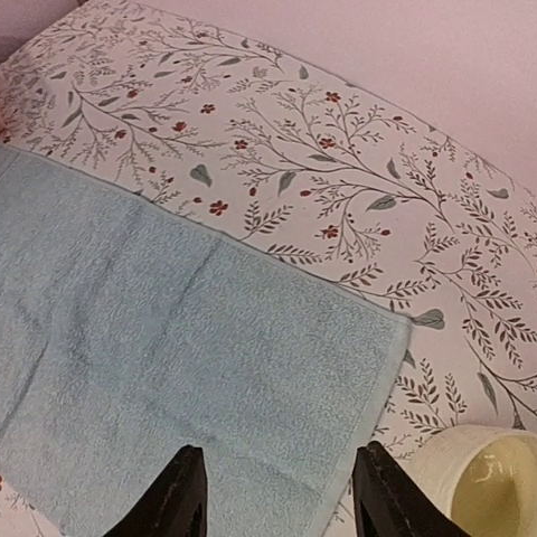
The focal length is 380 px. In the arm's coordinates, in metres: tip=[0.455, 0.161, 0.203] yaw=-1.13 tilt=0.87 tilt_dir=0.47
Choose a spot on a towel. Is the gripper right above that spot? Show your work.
Towel: pixel (100, 332)
Going straight down, the gripper lands at: (289, 440)
Gap right in the picture ~ -0.164 m
Gap up in the picture ~ 0.087 m
Picture right, in the arm's axes = (cos(yaw), sin(yaw)) = (cos(-1.13), sin(-1.13)) = (0.427, -0.904)
Picture up, in the arm's axes = (-sin(yaw), cos(yaw)) = (0.904, 0.427)
Move = gap right * picture right + gap up * picture up = -0.164 * (0.427, -0.904) + 0.087 * (0.904, 0.427) = (0.009, 0.185) m
Goal = tip + move = (0.455, 0.161) + (0.009, 0.185) = (0.464, 0.346) m
Length of the move = sqrt(0.009**2 + 0.185**2) = 0.185 m
Lined up (within 0.02 m)? 0.185 >= 0.02, so no
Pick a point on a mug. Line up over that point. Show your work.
Mug: pixel (492, 480)
Going straight down, the gripper lands at: (289, 440)
Gap right in the picture ~ 0.160 m
Gap up in the picture ~ -0.052 m
Picture right, in the arm's axes = (cos(yaw), sin(yaw)) = (cos(-1.13), sin(-1.13)) = (0.427, -0.904)
Picture up, in the arm's axes = (-sin(yaw), cos(yaw)) = (0.904, 0.427)
Move = gap right * picture right + gap up * picture up = 0.160 * (0.427, -0.904) + (-0.052) * (0.904, 0.427) = (0.021, -0.167) m
Goal = tip + move = (0.455, 0.161) + (0.021, -0.167) = (0.476, -0.006) m
Length of the move = sqrt(0.021**2 + (-0.167)**2) = 0.168 m
Lined up already (within 0.02 m)? 0.168 >= 0.02, so no
